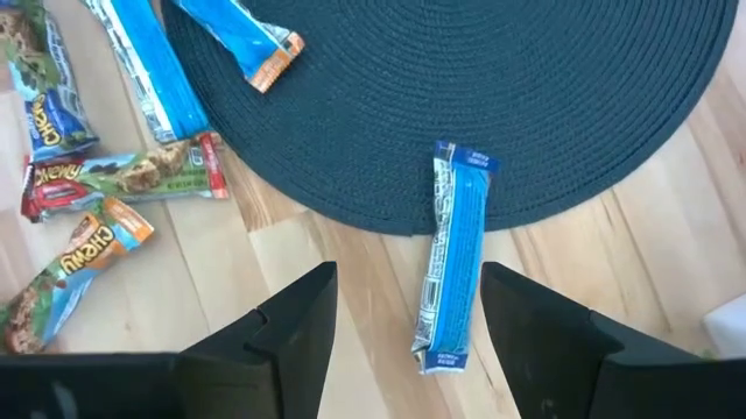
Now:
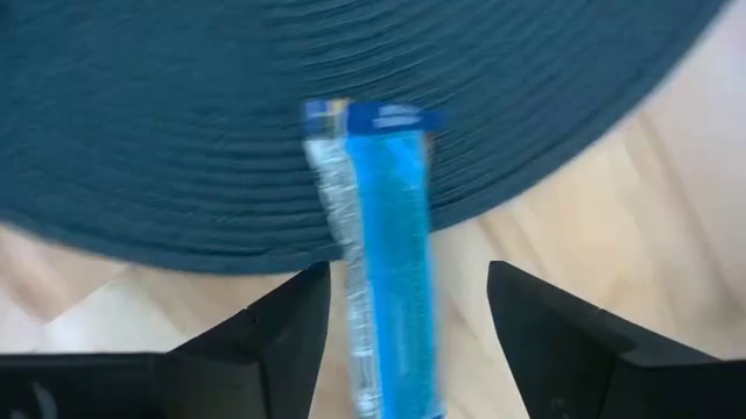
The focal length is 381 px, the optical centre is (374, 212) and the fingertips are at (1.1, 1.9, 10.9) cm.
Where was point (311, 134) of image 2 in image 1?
[437, 155]
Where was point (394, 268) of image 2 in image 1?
[461, 250]
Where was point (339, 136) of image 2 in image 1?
[450, 160]
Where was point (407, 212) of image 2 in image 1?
[474, 214]
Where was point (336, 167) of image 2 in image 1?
[449, 172]
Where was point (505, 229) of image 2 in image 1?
[524, 241]
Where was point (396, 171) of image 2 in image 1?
[473, 188]
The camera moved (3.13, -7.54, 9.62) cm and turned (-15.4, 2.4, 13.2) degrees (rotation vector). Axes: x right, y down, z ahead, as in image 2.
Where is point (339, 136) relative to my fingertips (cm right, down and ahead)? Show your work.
In image 1: (450, 160)
Lens distortion: small
Corrected for the turn = (450, 160) rotated by (15.4, -2.4, -13.2) degrees = (412, 35)
Shift in y = 35 - 136 = -101 px
Pixels from centre = 35 - 212 = -177 px
Depth = (focal length × move down - pixels from centre × move ahead) / shift = (381 × (-7.54) - (-177) × 9.62) / (-101) = (-2872.74 - (-1702.74)) / (-101) = -1170 / (-101) = 11.6 cm
Right of the camera = (x - centre x) × depth / focal length = (339 - 374) × 11.6 / 381 = -1.1 cm
Down from the camera = (y - centre y) × depth / focal length = (136 - 212) × 11.6 / 381 = -2.3 cm
Offset = (right, down, depth) - fingertips = (-1.1, -2.3, 11.6) - (1.1, 1.9, 10.9) = (-2.2, -4.2, 0.7) cm
Would the fingertips close on that exact spot? no
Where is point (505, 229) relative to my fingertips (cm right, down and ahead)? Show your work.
In image 1: (524, 241)
Lens distortion: small
Corrected for the turn = (524, 241) rotated by (15.4, -2.4, -13.2) degrees = (501, 105)
Shift in y = 105 - 229 = -124 px
Pixels from centre = 105 - 212 = -107 px
Depth = (focal length × move down - pixels from centre × move ahead) / shift = (381 × (-7.54) - (-107) × 9.62) / (-124) = (-2872.74 - (-1029.34)) / (-124) = -1843.4 / (-124) = 14.9 cm
Right of the camera = (x - centre x) × depth / focal length = (505 - 374) × 14.9 / 381 = 5.1 cm
Down from the camera = (y - centre y) × depth / focal length = (229 - 212) × 14.9 / 381 = 0.7 cm
Offset = (right, down, depth) - fingertips = (5.1, 0.7, 14.9) - (1.1, 1.9, 10.9) = (4.0, -1.2, 4.0) cm
Would the fingertips close on that exact spot? no
